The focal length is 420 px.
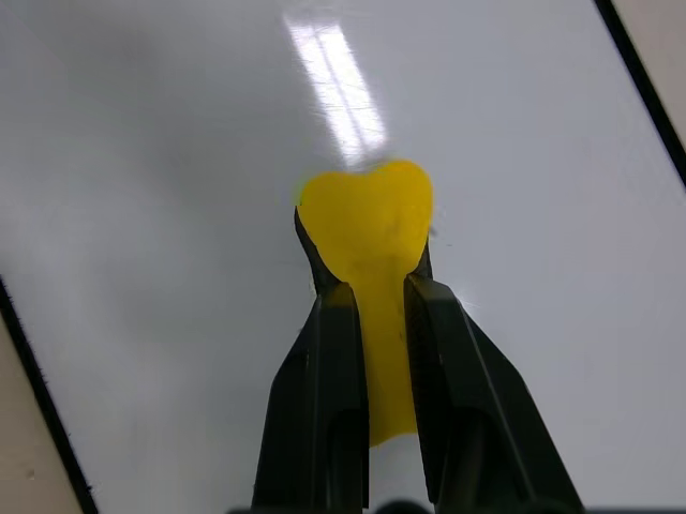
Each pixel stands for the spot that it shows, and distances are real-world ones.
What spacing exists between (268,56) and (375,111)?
1.47 inches

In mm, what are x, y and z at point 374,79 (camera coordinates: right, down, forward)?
(12, -56, 133)

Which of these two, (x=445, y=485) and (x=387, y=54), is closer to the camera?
(x=445, y=485)

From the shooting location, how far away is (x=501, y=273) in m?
0.131

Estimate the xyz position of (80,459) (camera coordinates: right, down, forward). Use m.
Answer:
(-0.077, 0.061, 0.126)

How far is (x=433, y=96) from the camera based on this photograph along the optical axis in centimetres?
13.2

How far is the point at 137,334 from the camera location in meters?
0.126

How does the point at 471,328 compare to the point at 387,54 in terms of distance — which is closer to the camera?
the point at 471,328

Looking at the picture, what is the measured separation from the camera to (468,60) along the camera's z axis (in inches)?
5.21

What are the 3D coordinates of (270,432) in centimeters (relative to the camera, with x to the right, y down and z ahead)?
(-1.0, 2.6, 6.3)

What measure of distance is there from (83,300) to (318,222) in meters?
0.077

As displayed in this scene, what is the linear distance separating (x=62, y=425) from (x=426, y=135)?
0.142 m

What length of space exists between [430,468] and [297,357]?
0.032 meters

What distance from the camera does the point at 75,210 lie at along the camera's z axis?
0.409ft

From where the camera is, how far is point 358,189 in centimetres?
10.6

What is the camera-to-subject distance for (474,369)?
6.6 cm

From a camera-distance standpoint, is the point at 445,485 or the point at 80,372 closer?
the point at 445,485

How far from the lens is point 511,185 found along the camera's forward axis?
0.434 feet

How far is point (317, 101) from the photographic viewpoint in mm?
132
